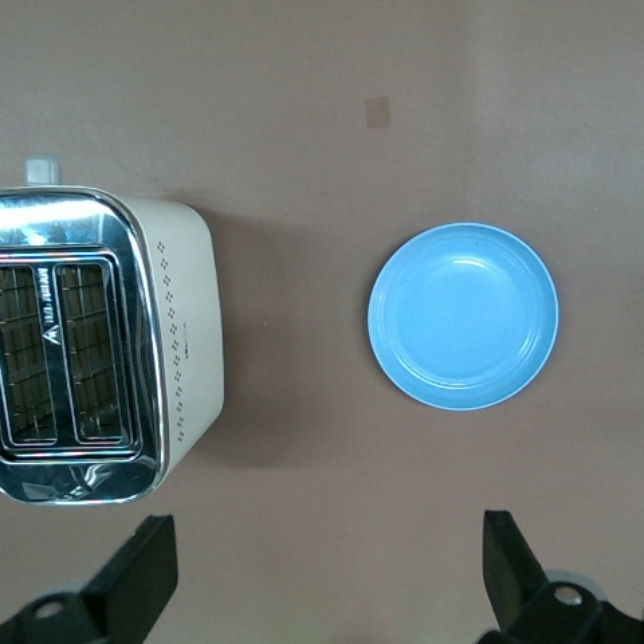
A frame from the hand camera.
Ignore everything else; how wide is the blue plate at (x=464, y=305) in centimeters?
About 19.8 centimetres.
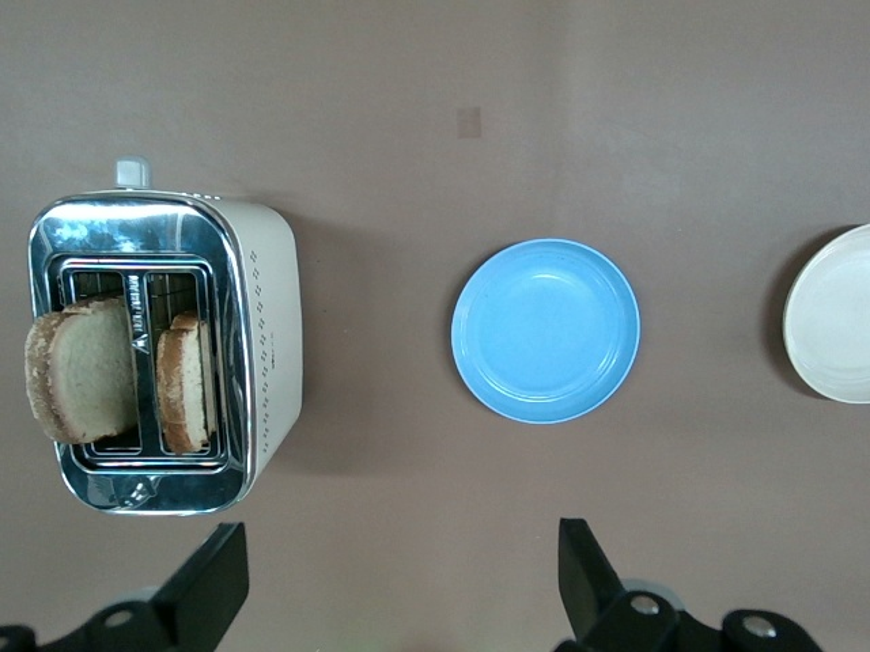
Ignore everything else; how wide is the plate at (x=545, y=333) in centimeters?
About 19.8 centimetres.
